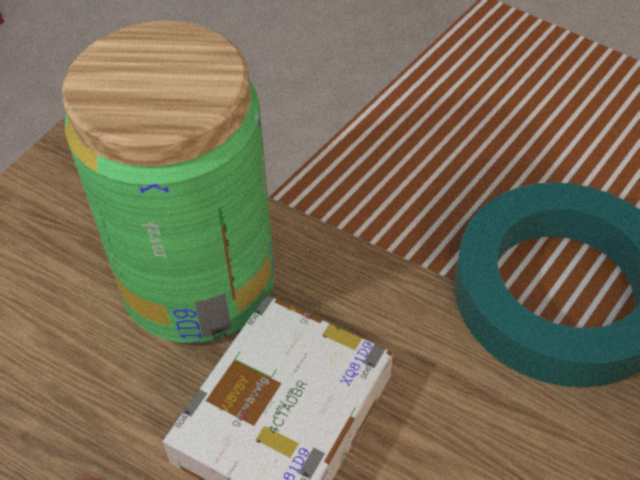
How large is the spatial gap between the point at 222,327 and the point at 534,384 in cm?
15.9

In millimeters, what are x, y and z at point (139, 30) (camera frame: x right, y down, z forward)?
(-78, -90, 368)

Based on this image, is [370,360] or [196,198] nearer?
[196,198]

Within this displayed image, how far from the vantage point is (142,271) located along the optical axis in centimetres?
39.1

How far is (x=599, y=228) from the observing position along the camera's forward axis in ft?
1.52

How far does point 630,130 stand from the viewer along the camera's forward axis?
53.8cm

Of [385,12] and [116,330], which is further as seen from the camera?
[385,12]

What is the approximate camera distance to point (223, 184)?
35.5 centimetres

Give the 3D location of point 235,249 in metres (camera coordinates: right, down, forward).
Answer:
(-0.039, 0.004, 0.391)

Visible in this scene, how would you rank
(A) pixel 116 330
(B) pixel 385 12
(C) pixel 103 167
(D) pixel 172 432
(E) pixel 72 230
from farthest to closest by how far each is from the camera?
(B) pixel 385 12 → (E) pixel 72 230 → (A) pixel 116 330 → (D) pixel 172 432 → (C) pixel 103 167

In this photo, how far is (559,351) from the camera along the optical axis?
0.41 meters

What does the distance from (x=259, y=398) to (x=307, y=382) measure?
0.02 m

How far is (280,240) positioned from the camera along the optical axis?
0.48m

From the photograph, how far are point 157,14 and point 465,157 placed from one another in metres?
1.65

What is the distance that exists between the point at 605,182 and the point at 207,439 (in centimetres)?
28.5

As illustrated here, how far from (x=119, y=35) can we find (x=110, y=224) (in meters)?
0.08

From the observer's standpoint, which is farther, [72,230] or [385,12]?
[385,12]

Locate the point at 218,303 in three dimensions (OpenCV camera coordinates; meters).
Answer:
(-0.049, 0.031, 0.413)

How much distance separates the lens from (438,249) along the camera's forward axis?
0.48 metres

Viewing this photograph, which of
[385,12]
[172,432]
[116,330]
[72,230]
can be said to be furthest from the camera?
[385,12]

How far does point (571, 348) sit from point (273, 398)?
145 mm

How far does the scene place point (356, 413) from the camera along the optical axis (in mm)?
389

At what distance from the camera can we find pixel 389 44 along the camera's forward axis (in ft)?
6.39
